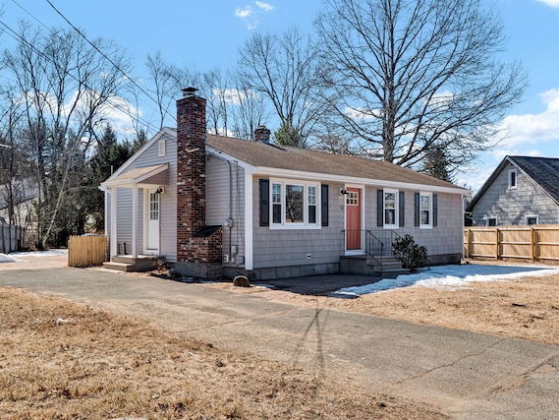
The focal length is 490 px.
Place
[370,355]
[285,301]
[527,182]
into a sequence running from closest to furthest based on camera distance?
[370,355], [285,301], [527,182]

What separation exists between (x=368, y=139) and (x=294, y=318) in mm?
23645

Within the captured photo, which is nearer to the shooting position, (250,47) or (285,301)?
(285,301)

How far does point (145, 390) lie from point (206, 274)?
884 cm

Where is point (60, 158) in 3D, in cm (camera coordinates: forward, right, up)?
(3558, -1581, 369)

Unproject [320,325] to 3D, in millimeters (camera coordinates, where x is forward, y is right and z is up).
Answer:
(7451, 622, -1735)

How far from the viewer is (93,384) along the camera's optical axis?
172 inches

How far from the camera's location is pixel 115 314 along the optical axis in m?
7.91

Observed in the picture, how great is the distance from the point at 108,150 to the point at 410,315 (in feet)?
96.4

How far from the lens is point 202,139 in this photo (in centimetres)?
1394

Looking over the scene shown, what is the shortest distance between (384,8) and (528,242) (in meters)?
16.6

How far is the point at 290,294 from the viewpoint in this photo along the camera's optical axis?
1064cm

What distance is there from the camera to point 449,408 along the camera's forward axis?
4192 millimetres

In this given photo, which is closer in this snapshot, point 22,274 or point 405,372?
point 405,372

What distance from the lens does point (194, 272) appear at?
13.4 meters

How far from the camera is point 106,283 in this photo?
11.8 meters

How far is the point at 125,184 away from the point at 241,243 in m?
4.29

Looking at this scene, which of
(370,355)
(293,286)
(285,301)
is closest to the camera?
(370,355)

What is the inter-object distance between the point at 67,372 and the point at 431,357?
3932 mm

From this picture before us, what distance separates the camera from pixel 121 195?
17093mm

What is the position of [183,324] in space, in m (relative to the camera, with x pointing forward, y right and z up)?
(7.32, -1.43, -1.69)

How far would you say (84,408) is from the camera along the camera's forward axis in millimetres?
3808

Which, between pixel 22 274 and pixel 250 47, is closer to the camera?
pixel 22 274
